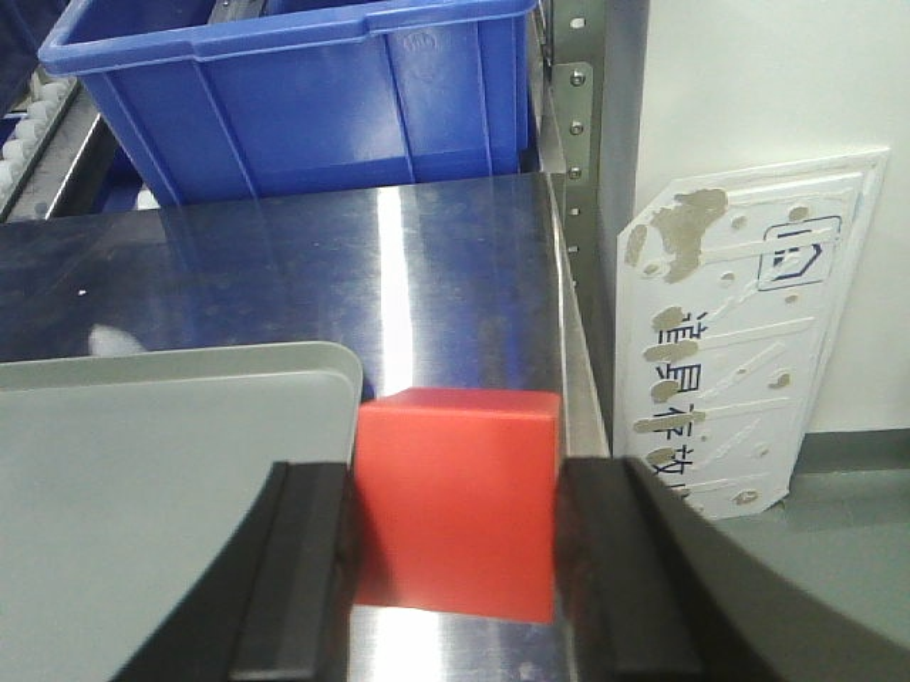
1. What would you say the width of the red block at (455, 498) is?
3.1 cm
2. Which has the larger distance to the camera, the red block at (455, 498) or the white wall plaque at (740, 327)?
the white wall plaque
